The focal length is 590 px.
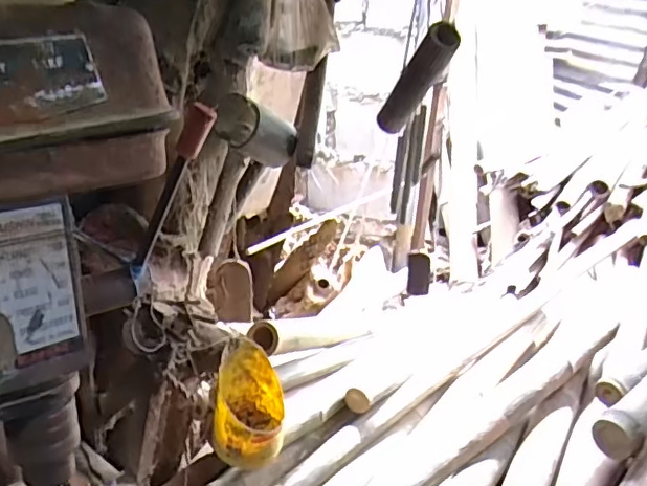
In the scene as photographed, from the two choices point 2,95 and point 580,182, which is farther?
point 580,182

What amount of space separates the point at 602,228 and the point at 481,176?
1.603 feet

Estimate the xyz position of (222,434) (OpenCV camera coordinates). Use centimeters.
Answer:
(-12.9, 24.4, 75.2)

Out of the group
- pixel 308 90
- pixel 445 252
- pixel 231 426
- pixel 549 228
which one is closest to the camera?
pixel 231 426

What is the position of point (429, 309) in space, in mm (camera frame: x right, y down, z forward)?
(337, 211, 1867)

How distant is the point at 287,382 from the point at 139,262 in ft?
2.186

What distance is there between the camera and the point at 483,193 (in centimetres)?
221.6

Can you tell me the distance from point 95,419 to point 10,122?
804mm

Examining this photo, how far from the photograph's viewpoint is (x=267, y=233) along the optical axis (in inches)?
61.51

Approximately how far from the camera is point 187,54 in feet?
2.655

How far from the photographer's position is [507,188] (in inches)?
84.01

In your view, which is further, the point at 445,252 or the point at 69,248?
the point at 445,252

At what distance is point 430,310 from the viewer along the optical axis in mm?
1860

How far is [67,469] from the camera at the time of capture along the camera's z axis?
37.4 centimetres

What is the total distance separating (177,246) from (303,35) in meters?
0.354

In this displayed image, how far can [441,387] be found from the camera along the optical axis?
116.8 centimetres

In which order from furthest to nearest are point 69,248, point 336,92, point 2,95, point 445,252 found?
1. point 445,252
2. point 336,92
3. point 69,248
4. point 2,95

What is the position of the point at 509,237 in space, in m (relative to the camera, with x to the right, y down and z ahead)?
(0.688, -0.021, 2.181)

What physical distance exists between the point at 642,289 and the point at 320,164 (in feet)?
4.409

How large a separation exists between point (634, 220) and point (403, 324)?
79.1 centimetres

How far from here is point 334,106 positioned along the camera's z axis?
2.236m

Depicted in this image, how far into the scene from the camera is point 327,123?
2.271m

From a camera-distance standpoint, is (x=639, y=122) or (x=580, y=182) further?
(x=639, y=122)
